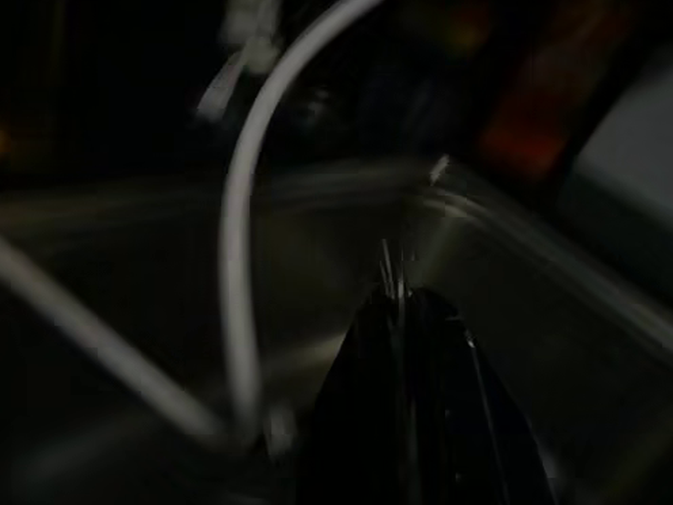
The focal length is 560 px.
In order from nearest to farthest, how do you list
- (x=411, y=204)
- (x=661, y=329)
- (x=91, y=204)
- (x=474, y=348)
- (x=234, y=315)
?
(x=474, y=348) < (x=234, y=315) < (x=91, y=204) < (x=661, y=329) < (x=411, y=204)

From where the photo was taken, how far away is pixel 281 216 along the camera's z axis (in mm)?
467

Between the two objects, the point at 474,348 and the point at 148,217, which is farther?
the point at 148,217

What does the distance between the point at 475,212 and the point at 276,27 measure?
0.997ft

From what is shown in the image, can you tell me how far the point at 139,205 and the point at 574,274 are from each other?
0.395 metres

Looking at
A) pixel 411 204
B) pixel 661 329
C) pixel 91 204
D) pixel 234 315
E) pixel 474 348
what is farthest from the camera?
pixel 411 204

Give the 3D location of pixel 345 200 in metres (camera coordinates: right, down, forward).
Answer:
(0.009, -0.049, 0.522)

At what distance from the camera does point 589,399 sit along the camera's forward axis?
0.516 metres

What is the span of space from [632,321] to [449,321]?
18.93 inches

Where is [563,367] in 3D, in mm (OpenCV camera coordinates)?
(220, 111, 531)

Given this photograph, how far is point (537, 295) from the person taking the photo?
548mm

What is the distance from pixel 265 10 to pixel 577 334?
0.399 m

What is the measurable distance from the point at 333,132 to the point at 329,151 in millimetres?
28

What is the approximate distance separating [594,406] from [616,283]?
118 millimetres

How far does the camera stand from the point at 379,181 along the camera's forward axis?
0.554 metres

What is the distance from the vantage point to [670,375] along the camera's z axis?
1.563 ft

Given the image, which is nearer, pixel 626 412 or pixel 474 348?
pixel 474 348

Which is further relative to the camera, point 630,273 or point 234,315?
point 630,273

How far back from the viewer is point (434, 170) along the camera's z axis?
63.0 centimetres

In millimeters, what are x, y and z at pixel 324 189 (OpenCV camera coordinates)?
(-10, -57, 502)

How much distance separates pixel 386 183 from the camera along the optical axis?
0.562m

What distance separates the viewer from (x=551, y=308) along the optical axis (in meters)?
0.538

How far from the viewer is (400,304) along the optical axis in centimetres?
9.7
